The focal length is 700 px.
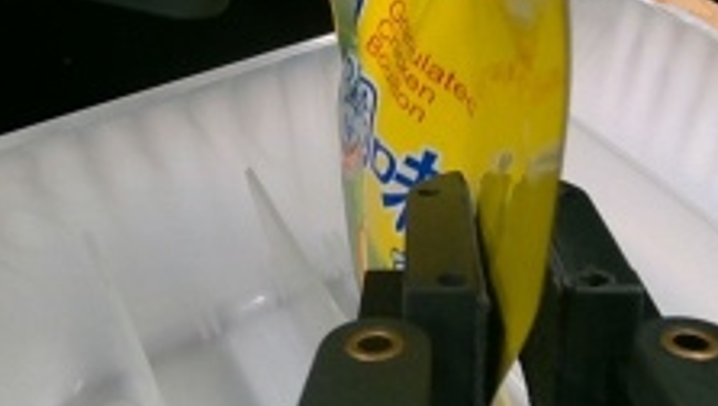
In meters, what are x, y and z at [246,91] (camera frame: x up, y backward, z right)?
(0.032, -0.208, -0.032)

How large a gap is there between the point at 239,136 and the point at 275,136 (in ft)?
0.037

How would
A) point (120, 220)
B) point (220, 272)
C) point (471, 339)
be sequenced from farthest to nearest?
1. point (220, 272)
2. point (120, 220)
3. point (471, 339)

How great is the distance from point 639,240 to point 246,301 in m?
0.137

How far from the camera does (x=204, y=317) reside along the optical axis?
246mm

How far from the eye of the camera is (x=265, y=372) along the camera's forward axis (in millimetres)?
237

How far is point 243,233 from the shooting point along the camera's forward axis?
23.5 cm

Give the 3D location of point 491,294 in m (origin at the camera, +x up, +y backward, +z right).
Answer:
(-0.010, -0.080, 0.015)

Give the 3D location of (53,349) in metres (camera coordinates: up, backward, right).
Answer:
(-0.044, -0.222, -0.091)

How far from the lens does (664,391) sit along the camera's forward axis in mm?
60

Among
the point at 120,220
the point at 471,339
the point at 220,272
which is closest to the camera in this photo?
the point at 471,339

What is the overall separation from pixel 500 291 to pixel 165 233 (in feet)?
0.525

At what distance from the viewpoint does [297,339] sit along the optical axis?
9.65 inches

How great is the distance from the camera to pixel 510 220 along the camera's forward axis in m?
0.074

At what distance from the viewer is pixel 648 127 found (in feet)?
0.794

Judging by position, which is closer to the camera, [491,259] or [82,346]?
[491,259]

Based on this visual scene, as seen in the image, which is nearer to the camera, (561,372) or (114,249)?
(561,372)

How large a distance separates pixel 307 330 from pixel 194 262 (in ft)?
0.149

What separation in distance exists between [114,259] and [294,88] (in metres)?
0.073

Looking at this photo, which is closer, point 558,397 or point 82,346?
point 558,397

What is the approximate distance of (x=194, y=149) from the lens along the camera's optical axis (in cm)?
21.0

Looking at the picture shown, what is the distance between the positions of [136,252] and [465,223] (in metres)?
0.157

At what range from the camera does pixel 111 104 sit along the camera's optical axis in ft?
0.638
